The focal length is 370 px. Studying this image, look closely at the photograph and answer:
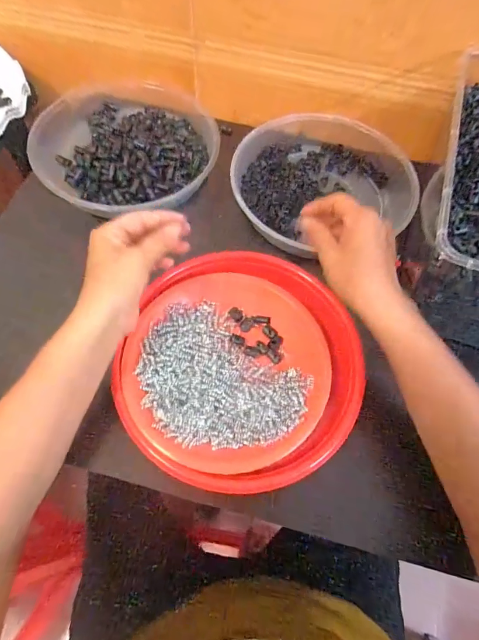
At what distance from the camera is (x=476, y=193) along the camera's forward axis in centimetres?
41.0

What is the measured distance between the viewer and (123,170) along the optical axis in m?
0.462

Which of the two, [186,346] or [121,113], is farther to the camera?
[121,113]

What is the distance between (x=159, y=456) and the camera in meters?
0.322

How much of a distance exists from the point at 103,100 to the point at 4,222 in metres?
0.235

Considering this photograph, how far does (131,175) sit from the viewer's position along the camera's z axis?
45.8 cm

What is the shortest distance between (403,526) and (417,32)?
558 millimetres

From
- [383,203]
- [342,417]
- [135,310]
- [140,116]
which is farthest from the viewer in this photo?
[140,116]

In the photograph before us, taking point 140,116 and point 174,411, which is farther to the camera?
point 140,116

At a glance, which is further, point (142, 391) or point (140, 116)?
point (140, 116)

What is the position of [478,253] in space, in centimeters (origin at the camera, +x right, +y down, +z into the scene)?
(21.7, -6.0, 33.8)

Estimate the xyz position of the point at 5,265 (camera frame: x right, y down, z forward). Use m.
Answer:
(-0.345, -0.080, 0.550)

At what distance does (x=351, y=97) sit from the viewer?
0.522m

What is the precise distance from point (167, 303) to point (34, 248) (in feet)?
1.035

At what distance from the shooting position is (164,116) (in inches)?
21.23

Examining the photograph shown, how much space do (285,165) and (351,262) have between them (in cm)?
25.3

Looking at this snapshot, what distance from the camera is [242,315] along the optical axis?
1.321 ft

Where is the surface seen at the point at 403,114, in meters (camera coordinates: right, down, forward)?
(0.222, -0.278, 0.503)

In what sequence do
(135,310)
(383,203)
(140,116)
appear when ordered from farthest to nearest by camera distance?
(140,116), (383,203), (135,310)

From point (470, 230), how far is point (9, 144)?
0.622m

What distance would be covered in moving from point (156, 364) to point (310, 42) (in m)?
0.483

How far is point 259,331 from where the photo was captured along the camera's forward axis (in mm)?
398

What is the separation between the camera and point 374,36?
1.582 feet
